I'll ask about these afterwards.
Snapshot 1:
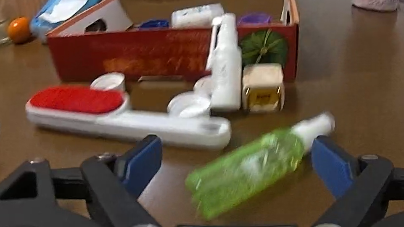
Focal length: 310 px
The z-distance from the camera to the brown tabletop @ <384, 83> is 341 mm.
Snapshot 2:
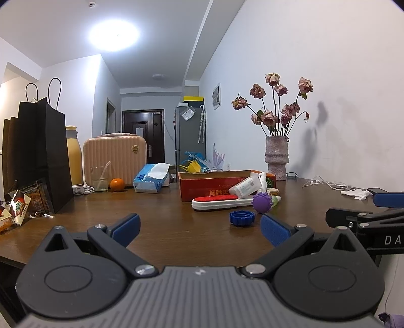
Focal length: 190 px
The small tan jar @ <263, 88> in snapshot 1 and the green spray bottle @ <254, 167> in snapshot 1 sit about 108 mm from each other.
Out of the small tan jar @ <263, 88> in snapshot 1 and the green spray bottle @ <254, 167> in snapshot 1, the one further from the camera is the small tan jar.
